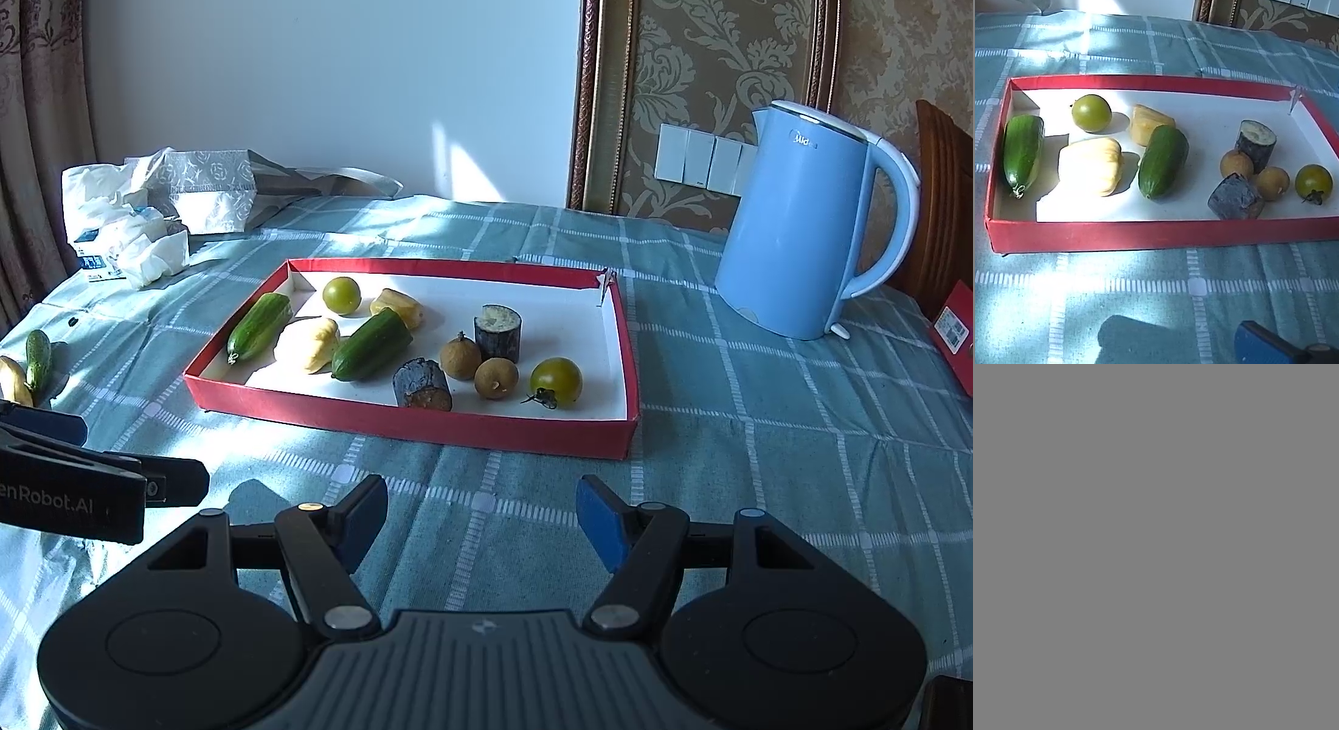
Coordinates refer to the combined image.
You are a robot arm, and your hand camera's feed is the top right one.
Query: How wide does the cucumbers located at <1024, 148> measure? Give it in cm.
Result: 2.8 centimetres
